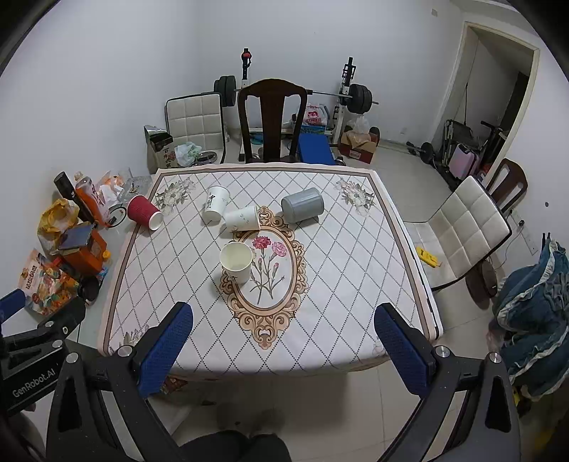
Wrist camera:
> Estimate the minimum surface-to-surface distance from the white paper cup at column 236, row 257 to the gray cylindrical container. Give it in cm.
16.9 cm
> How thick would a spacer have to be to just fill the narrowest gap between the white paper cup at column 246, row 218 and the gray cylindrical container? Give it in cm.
8.0 cm
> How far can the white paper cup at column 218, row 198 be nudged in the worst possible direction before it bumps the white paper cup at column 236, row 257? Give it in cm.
15.1 cm
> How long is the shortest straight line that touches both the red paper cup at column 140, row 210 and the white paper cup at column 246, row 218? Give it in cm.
21.3 cm
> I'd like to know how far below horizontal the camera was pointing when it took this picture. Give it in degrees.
51 degrees
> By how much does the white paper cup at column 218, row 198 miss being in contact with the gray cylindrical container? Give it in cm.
16.1 cm
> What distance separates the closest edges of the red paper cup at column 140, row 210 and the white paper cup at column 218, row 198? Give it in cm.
13.9 cm
